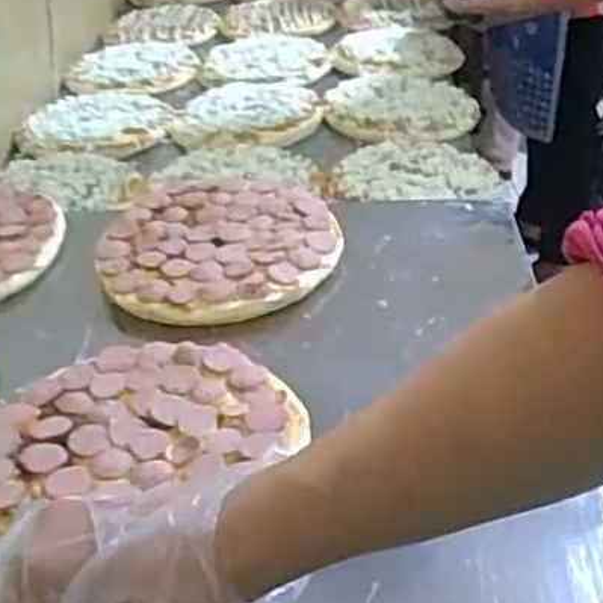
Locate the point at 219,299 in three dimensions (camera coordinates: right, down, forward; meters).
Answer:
(-0.062, -0.001, 0.680)

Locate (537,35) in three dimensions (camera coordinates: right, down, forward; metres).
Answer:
(0.448, -0.505, 1.668)

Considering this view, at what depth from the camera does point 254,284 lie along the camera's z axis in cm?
68.6

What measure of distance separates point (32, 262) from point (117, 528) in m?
0.466

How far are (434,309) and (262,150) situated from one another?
48.0 centimetres

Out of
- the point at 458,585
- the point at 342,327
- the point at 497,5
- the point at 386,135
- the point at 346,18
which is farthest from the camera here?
the point at 346,18

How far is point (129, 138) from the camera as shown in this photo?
1176 millimetres

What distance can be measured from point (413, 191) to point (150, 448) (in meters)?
0.519

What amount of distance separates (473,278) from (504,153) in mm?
1984

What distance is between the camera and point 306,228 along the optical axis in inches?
29.63

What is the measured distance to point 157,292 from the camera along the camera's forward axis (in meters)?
0.695

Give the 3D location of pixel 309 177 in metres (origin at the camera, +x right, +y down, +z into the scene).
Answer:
(0.009, -0.144, 1.026)

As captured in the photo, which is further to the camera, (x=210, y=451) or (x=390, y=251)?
(x=390, y=251)

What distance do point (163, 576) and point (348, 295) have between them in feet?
1.355

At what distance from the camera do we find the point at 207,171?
1.044 metres

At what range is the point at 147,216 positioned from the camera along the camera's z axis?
784mm

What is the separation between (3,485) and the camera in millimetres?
524

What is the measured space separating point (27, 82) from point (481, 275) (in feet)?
3.231

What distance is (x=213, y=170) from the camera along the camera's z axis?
1.051 metres

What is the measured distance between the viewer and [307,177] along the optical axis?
1.026m

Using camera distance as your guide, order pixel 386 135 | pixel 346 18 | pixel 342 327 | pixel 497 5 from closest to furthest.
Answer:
1. pixel 342 327
2. pixel 386 135
3. pixel 497 5
4. pixel 346 18

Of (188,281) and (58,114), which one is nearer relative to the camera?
(188,281)

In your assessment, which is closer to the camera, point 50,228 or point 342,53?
point 50,228
